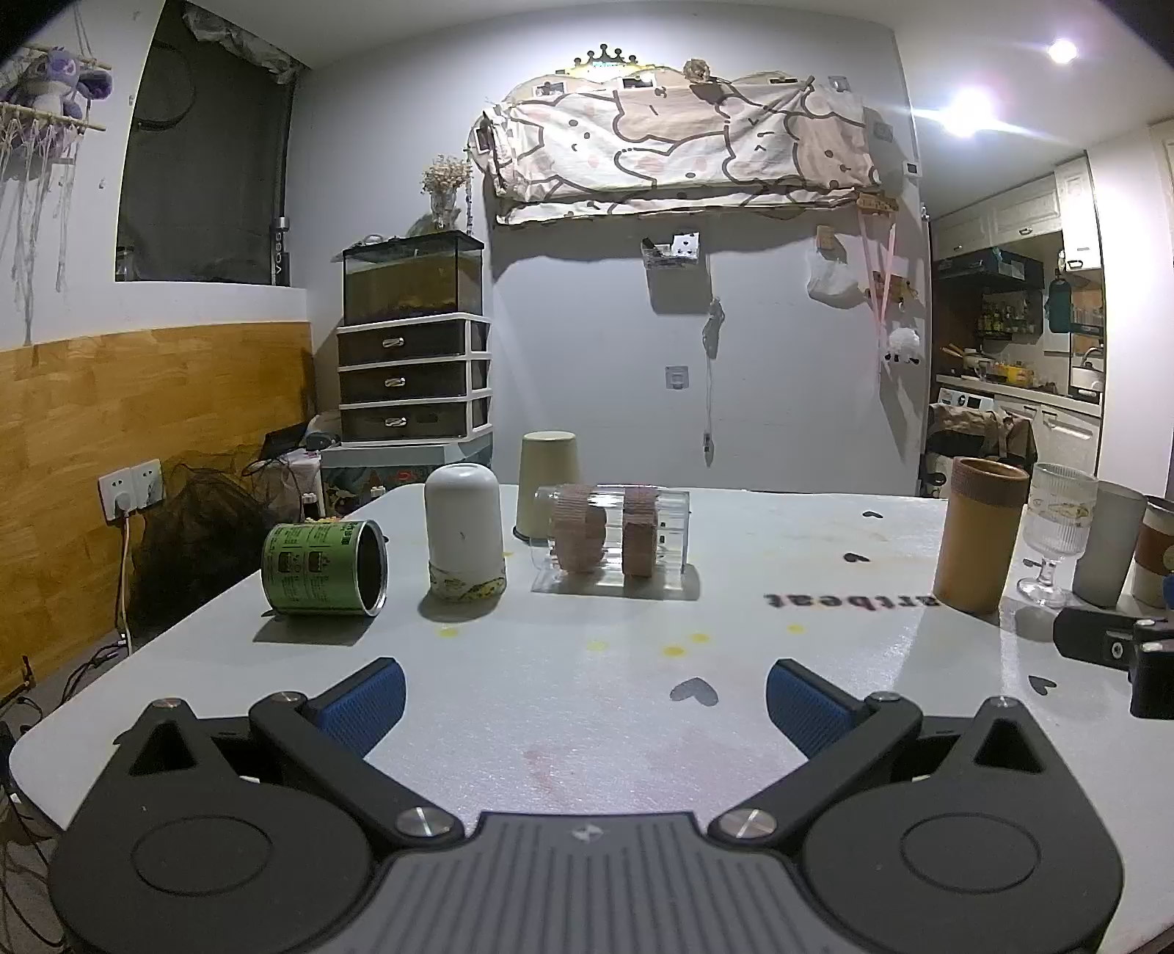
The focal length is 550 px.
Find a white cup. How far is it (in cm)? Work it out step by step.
Pixel: (464, 541)
Edges: (460, 463), (469, 601)
Apparent size = sqrt((469 - 460)^2 + (601 - 463)^2) = 138 px
Physical size: about 11.0 cm
Distance from the camera = focal length * physical size / apparent size = 550 * 11.0 / 138 = 43.8 cm
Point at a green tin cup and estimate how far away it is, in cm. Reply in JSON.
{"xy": [322, 567], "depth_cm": 36.4}
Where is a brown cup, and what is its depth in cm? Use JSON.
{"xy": [980, 543], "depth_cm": 35.7}
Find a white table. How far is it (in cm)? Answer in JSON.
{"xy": [587, 734], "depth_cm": 27.6}
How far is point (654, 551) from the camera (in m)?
0.437
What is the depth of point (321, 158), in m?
1.177
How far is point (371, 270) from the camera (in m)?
1.100
